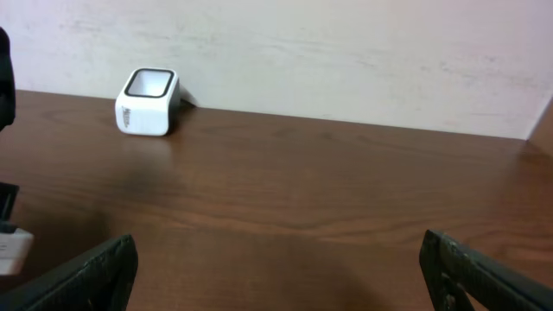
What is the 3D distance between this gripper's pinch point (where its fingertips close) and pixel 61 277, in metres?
0.058

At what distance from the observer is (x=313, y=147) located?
49.8 cm

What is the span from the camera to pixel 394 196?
1.296 ft

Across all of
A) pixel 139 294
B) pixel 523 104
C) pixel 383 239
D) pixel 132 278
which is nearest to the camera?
pixel 132 278

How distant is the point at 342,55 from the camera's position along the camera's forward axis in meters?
0.536

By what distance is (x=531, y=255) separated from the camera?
1.061ft

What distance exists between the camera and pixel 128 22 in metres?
0.530

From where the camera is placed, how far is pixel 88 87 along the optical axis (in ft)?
1.967

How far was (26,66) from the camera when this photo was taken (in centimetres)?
58.6

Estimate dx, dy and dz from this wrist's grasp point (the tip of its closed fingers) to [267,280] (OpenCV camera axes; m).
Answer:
(-0.006, 0.086, 0.173)

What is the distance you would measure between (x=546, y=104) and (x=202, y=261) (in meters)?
0.707

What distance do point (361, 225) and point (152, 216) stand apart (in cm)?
24.9

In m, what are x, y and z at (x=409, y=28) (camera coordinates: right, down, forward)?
(0.247, -0.229, 0.505)

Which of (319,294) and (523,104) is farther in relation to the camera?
(523,104)

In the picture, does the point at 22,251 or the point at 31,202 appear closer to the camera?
the point at 22,251

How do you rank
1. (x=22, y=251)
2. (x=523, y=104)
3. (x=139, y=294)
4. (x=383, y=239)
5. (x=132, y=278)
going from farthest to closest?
(x=523, y=104) > (x=383, y=239) > (x=139, y=294) > (x=22, y=251) > (x=132, y=278)

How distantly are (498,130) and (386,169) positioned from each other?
332mm

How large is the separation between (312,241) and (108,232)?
22.3 cm

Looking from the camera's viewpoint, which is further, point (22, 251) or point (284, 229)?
point (284, 229)

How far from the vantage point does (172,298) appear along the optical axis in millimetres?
246

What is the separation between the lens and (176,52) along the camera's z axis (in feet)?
1.810

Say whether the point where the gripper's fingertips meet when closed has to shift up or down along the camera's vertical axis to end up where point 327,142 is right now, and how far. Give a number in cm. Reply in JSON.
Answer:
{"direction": "up", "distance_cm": 5.6}

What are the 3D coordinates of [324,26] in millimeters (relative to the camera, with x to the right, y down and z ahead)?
(93, -235, 512)

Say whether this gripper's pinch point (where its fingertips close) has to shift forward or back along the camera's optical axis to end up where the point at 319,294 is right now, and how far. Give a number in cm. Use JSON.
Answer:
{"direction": "forward", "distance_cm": 16.6}

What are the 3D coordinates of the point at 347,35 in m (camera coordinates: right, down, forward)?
(0.137, -0.220, 0.518)

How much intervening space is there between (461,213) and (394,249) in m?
0.137

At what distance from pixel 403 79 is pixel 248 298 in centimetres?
49.4
